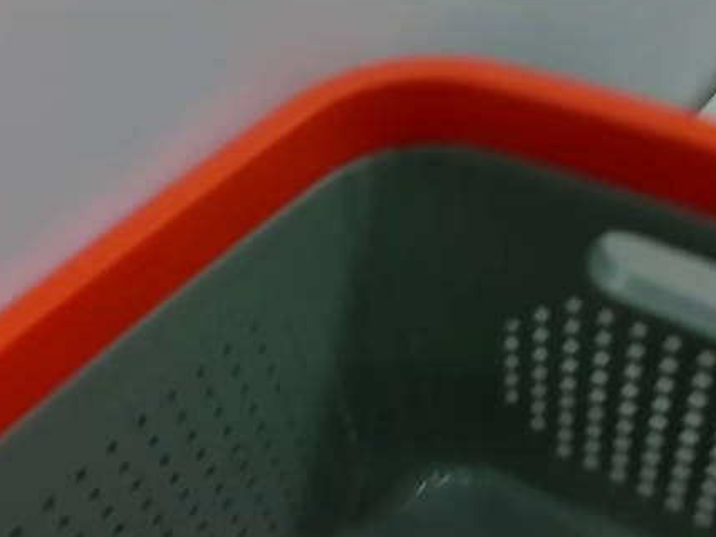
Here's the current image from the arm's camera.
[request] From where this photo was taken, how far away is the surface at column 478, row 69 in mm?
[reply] 269
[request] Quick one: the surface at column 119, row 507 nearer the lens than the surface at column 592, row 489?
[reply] yes
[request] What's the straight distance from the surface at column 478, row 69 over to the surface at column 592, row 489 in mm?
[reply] 169
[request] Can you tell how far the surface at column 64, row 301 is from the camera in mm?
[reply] 234
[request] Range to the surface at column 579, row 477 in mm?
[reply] 361
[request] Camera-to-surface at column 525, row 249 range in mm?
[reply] 294
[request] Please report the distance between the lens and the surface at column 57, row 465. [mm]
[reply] 253
